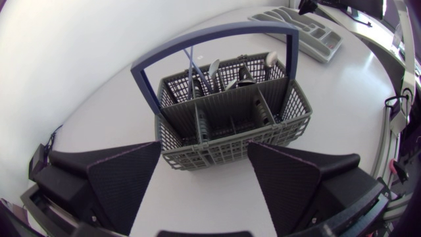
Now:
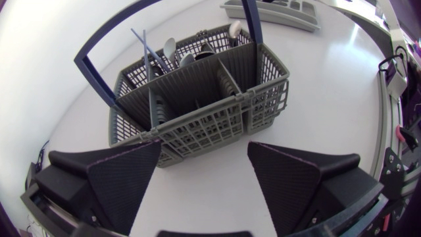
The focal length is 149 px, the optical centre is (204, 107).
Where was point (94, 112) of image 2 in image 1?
[118, 107]
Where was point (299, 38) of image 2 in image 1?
[320, 66]
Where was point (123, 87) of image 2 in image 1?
[164, 94]
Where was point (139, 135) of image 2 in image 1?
[190, 147]
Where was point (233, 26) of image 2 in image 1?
[270, 55]
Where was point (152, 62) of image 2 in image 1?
[194, 75]
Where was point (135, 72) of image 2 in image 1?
[176, 81]
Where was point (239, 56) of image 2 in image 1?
[273, 87]
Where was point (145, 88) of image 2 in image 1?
[192, 103]
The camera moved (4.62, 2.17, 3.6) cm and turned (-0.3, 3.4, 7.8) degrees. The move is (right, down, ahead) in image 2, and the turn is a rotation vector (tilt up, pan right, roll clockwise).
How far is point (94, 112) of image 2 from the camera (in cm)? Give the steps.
In image 1: (118, 107)
Lens distortion: too large to triangulate
Depth ≈ 38.5 cm
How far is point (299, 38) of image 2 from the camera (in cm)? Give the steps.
In image 1: (320, 66)
Lens distortion: too large to triangulate
Depth ≈ 33.9 cm
